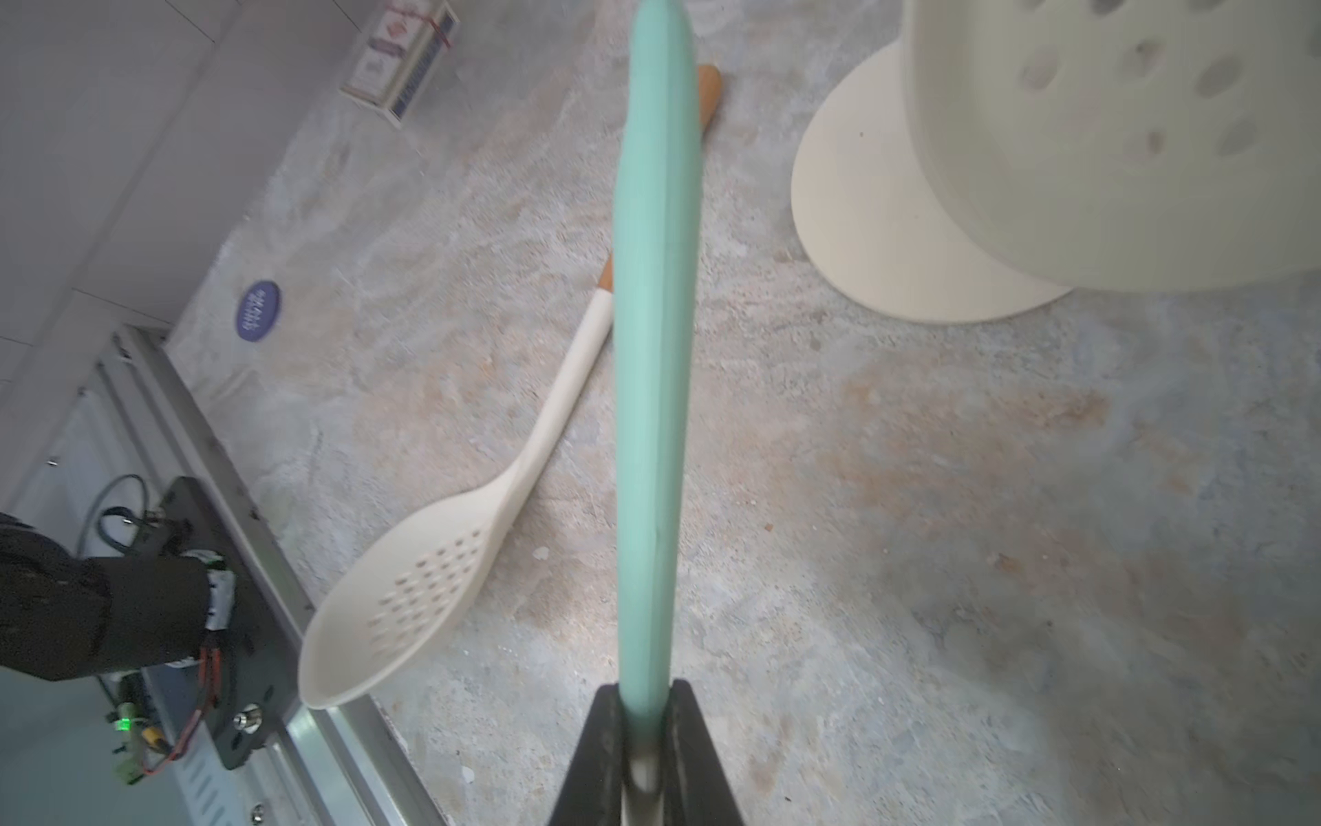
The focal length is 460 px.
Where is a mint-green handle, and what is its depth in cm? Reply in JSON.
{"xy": [658, 187], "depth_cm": 5.9}
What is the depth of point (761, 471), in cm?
21.8
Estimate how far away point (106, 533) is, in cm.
38.5
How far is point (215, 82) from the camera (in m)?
0.42
